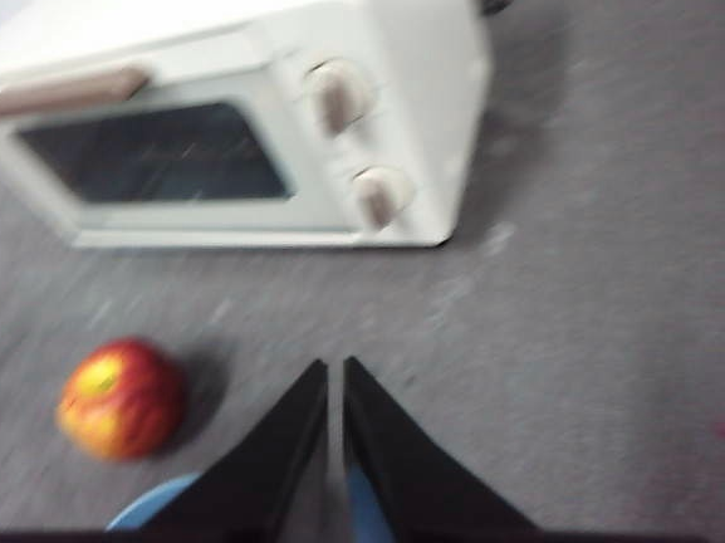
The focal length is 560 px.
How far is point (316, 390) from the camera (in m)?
0.104
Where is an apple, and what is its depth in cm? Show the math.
Location: (121, 399)
Opposite edges: (77, 365), (168, 438)
Apparent size = sqrt((168 - 77)^2 + (438 - 365)^2) = 117 px
Actual size: about 7.3 cm
Distance = focal length * actual size / apparent size = 560 * 7.3 / 117 = 34.9 cm
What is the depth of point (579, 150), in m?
0.431
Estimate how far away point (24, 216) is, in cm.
67.5
